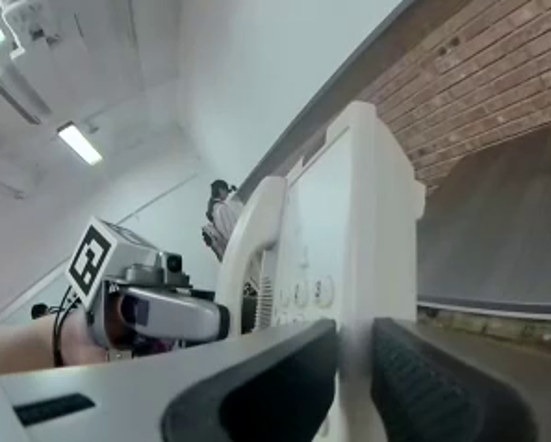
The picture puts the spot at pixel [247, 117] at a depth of 238.0 cm.
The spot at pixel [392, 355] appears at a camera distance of 9.2 cm.
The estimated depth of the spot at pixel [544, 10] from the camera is 44.7 cm.
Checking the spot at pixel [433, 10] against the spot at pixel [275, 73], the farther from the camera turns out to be the spot at pixel [275, 73].
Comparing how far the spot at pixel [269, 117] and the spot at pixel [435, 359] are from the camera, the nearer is the spot at pixel [435, 359].
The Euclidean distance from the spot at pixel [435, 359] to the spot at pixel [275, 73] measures 185.5 cm.
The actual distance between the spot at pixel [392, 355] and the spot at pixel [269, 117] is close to 214.1 cm.
